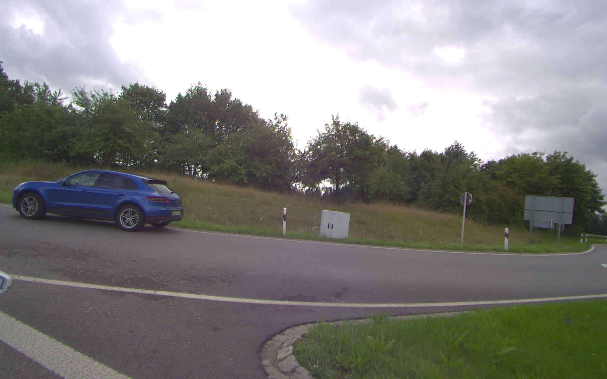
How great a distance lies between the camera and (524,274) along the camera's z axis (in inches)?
359

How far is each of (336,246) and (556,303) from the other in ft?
18.9

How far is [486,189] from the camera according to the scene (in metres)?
31.6

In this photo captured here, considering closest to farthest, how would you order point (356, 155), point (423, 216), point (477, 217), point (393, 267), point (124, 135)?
1. point (393, 267)
2. point (356, 155)
3. point (423, 216)
4. point (124, 135)
5. point (477, 217)

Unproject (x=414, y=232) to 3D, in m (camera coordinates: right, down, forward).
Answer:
(6.69, 2.05, 19.10)

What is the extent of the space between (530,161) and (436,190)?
486 inches

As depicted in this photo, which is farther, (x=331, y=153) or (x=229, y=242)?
(x=331, y=153)

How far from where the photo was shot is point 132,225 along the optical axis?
344 inches

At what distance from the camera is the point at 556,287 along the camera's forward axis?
7.82 meters

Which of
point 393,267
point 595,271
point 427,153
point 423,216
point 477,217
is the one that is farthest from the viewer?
point 427,153

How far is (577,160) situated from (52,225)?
2529 inches

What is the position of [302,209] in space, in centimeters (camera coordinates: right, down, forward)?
(-15, 68, 1861)

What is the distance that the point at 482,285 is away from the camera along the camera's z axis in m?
7.02

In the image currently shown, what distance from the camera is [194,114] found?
37.3 meters

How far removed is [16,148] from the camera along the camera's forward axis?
2443cm

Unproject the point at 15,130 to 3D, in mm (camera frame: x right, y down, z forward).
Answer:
(-24924, -5550, 26853)

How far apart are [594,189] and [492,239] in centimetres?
3910

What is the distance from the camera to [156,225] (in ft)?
28.0

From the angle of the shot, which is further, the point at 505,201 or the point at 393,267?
the point at 505,201

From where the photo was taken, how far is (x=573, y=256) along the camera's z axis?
642 inches

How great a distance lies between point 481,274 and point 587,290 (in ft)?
8.18

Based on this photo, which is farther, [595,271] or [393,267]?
[595,271]

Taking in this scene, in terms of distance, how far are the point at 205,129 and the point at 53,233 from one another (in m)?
37.5
